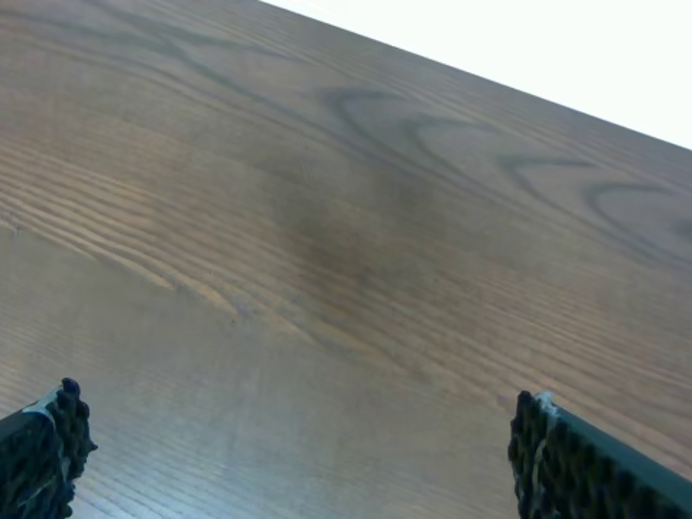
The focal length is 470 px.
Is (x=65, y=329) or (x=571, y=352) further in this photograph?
(x=571, y=352)

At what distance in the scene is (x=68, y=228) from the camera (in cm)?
40.9

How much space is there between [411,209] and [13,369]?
1.262 ft

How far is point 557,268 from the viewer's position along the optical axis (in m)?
0.48

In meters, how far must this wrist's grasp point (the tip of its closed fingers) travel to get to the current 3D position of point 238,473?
0.32

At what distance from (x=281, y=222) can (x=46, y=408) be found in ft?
1.21

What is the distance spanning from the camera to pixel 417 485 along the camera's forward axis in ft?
1.27

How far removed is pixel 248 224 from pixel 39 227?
0.19 m

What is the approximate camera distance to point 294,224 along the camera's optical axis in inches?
17.67

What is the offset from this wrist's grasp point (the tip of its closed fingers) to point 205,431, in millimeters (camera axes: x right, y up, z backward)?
(-106, -107, -279)

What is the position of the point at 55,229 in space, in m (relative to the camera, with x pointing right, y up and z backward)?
(-0.268, 0.027, -0.407)

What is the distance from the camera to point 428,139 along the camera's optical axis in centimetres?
50.8

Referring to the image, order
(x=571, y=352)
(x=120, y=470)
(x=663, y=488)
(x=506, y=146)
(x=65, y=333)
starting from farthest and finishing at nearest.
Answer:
1. (x=506, y=146)
2. (x=571, y=352)
3. (x=65, y=333)
4. (x=120, y=470)
5. (x=663, y=488)

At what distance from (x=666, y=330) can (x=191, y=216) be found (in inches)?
18.45

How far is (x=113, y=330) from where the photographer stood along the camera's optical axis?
0.39m

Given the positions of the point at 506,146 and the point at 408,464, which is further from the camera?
the point at 506,146

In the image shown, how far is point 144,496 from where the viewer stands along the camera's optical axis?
350mm

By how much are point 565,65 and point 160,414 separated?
52.3 cm

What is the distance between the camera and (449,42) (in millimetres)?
525

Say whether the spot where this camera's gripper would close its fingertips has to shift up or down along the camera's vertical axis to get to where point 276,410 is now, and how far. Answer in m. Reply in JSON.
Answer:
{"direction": "down", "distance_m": 0.092}

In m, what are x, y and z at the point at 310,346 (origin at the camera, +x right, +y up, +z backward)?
(-0.032, -0.077, -0.412)

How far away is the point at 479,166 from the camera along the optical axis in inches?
19.94

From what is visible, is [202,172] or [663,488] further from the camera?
[202,172]

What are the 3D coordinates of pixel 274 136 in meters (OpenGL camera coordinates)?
(-0.075, 0.127, -0.478)

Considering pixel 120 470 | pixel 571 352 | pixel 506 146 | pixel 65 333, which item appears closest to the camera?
pixel 120 470

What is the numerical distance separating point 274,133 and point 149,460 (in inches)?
12.81

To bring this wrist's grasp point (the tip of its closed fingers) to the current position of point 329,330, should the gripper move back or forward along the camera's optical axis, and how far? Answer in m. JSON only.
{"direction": "forward", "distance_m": 0.324}
